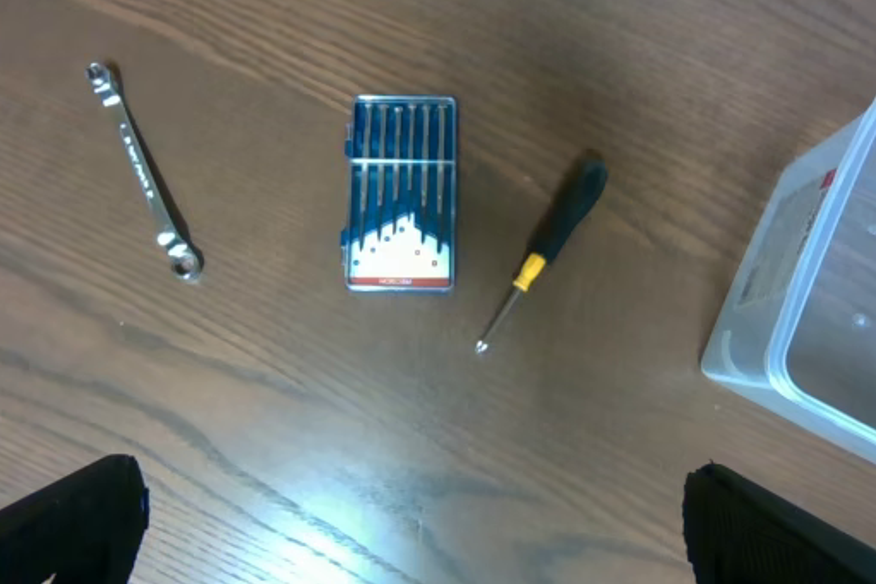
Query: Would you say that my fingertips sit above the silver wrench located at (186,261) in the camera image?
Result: No.
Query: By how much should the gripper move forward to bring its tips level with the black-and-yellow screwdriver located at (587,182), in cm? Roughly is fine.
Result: 30
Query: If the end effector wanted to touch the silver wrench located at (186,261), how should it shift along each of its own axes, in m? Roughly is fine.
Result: 0.15 to the left, 0.07 down, 0.27 forward
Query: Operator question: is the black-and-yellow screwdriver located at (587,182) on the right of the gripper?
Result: Yes.
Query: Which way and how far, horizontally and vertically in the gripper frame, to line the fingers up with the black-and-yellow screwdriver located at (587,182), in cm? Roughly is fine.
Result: 12 to the right, 3 down
